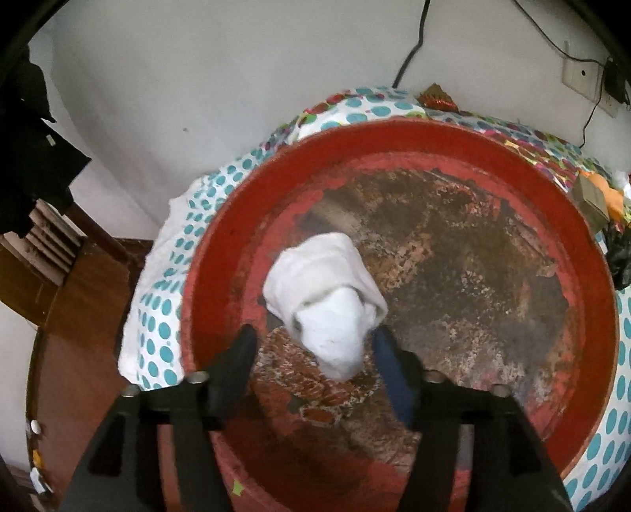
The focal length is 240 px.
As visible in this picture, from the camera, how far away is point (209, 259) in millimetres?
155

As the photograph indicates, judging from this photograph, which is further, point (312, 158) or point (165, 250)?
point (165, 250)

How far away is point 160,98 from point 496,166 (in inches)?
24.02

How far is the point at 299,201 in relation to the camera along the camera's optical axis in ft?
0.688

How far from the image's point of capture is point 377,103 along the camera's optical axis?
9.73 inches

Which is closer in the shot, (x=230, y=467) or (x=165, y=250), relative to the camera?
(x=230, y=467)

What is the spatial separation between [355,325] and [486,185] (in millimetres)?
202

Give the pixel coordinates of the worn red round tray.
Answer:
(592, 283)

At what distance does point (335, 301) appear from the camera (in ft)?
0.334

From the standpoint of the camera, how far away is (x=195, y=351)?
0.117 m

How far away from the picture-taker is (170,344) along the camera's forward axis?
11.23 inches

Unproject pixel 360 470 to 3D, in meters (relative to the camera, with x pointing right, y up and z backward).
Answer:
(0.026, -0.114, -0.098)

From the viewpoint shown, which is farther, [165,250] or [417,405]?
[165,250]

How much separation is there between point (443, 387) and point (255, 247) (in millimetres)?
165

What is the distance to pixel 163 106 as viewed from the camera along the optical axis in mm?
372

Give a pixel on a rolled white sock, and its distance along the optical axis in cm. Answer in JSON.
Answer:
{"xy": [327, 299], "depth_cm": 10.3}

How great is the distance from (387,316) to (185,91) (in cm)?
52.7

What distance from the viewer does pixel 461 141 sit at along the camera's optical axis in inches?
7.34

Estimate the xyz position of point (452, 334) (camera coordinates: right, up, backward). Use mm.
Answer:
(86, -42, -129)
